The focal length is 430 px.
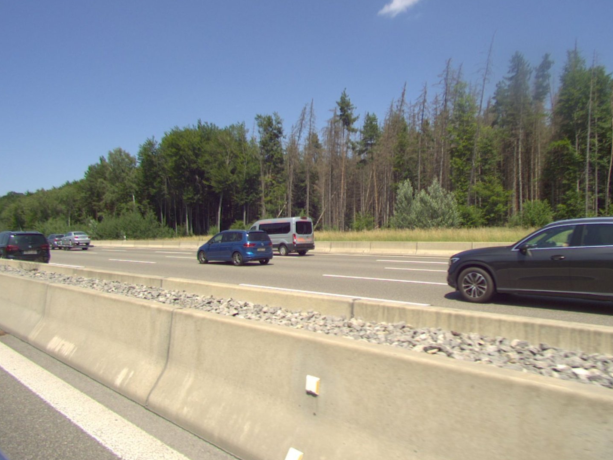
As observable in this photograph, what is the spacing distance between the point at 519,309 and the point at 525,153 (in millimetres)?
68493

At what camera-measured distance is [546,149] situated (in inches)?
2018

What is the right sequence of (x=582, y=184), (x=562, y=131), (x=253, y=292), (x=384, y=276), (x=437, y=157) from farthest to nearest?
(x=437, y=157), (x=562, y=131), (x=582, y=184), (x=384, y=276), (x=253, y=292)

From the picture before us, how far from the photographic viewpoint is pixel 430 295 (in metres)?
9.68

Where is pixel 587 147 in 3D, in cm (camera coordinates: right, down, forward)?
(3275, -932, 4868)

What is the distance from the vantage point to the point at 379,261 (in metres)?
22.3

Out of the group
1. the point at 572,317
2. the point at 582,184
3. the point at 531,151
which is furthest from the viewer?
the point at 531,151

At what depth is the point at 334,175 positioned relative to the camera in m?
69.6

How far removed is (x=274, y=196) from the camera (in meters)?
78.2

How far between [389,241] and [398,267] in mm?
14080

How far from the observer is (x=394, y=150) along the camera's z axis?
206 ft

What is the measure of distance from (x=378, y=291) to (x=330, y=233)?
1674 cm

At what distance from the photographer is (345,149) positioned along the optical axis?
75.5m

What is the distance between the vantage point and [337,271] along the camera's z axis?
16518mm

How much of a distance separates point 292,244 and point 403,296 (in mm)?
8852

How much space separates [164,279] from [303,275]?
4.72 meters

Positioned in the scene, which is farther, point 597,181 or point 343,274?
point 597,181

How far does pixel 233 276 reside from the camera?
1532cm

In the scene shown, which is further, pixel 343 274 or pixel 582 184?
pixel 582 184

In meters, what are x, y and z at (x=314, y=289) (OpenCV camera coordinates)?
(0.21, 1.52, 11.13)

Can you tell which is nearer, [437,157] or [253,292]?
[253,292]

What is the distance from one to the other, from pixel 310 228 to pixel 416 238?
9043mm

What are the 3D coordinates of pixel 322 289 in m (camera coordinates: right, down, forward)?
(0.43, 1.53, 11.26)
